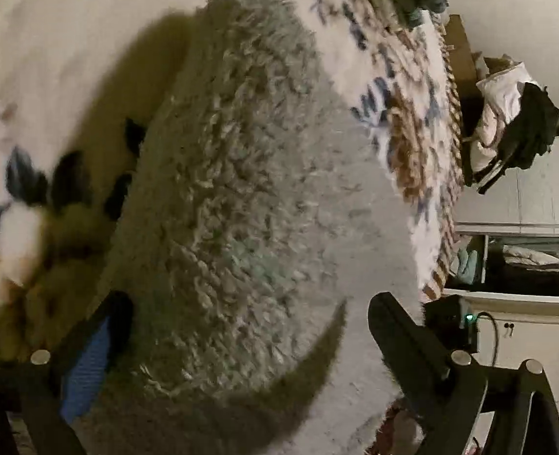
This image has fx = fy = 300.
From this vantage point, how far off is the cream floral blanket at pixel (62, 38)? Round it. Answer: Around 3 inches.
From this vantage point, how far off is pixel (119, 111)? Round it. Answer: Around 4 inches.
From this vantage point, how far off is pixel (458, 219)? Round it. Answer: Around 99 inches.
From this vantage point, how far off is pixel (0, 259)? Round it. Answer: Around 3 inches.
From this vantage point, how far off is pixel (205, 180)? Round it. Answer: Around 4 inches.
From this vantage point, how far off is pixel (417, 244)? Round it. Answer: Around 16 inches.
